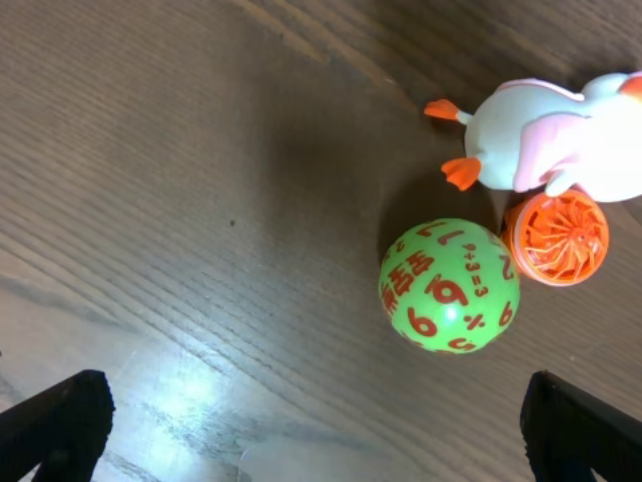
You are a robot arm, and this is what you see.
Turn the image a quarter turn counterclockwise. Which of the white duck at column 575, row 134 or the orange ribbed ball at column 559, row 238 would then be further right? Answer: the orange ribbed ball
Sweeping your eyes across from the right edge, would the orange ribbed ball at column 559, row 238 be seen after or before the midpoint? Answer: before
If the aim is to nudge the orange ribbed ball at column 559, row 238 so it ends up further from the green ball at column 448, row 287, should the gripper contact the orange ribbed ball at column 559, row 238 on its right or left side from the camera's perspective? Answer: left
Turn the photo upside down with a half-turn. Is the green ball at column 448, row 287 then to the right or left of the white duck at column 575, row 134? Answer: right
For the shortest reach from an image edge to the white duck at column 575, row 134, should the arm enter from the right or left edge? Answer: right
